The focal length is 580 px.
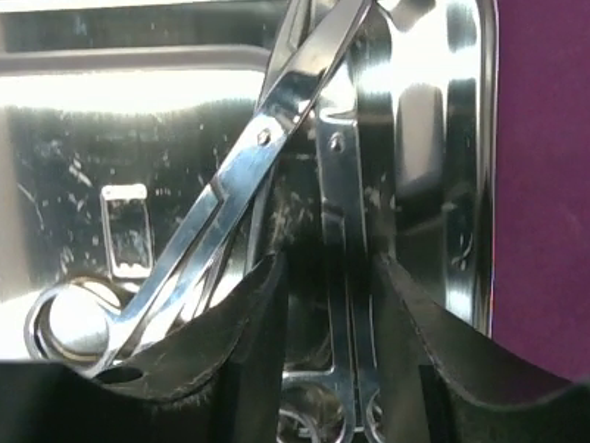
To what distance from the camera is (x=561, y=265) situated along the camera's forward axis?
0.469 feet

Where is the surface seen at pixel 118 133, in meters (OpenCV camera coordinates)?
(-0.043, -0.022, 0.144)

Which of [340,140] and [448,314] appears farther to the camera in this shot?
[340,140]

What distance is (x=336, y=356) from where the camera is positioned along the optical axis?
15.2cm

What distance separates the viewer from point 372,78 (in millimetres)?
132

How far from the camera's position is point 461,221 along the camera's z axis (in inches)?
5.42

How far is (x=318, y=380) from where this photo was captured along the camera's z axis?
15.4 cm

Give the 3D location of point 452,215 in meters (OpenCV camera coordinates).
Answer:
(0.038, -0.001, 0.138)

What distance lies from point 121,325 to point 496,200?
10.1cm

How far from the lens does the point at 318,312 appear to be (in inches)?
5.88

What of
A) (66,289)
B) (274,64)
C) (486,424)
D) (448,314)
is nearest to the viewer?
(486,424)

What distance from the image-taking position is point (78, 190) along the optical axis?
0.492 feet

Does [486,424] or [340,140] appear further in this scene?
[340,140]

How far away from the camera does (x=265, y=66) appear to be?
135 millimetres

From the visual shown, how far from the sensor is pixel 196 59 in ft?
0.449

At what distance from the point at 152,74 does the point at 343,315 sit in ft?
0.248

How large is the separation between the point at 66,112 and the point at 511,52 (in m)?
0.108

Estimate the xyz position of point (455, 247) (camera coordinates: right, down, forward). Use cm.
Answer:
(3.9, 0.6, 14.0)

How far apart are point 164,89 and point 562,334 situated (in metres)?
0.119

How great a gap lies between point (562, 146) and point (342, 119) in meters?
0.054

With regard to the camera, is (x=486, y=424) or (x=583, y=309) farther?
(x=583, y=309)

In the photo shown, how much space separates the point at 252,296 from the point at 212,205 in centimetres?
3.5

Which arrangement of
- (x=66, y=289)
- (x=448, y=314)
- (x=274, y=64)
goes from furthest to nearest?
(x=66, y=289)
(x=274, y=64)
(x=448, y=314)
